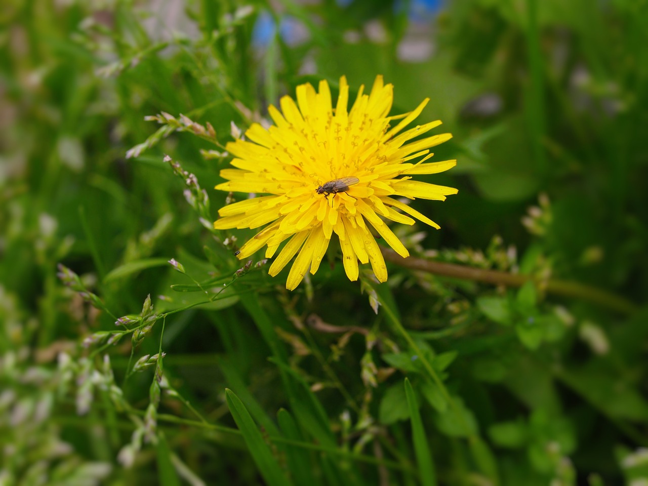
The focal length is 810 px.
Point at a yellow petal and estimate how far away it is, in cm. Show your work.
Position in the image: (422, 190)
Edges: (391, 186), (456, 193)
Apparent span = sqrt((456 - 391)**2 + (193 - 186)**2) = 65 px
Actual span ~ 1.0 cm
Distance from the camera = focal length * actual span / apparent span = 810 * 1.0 / 65 = 12.5 cm
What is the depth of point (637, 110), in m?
0.195
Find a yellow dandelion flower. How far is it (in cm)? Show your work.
Position in the image: (330, 178)
Edges: (215, 227), (449, 134)
Apparent span = sqrt((449 - 215)**2 + (227 - 134)**2) = 252 px
Actual span ~ 4.1 cm
Distance from the camera = focal length * actual span / apparent span = 810 * 4.1 / 252 = 13.2 cm
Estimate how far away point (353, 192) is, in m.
0.129
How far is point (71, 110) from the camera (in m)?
0.238
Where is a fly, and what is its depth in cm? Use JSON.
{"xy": [336, 187], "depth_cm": 12.8}
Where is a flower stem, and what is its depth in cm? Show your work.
Position in the image: (514, 280)
Edges: (382, 253), (637, 306)
Apparent span = sqrt((637 - 382)**2 + (306 - 253)**2) = 260 px
Actual span ~ 5.2 cm
Distance from the camera = focal length * actual span / apparent span = 810 * 5.2 / 260 = 16.2 cm
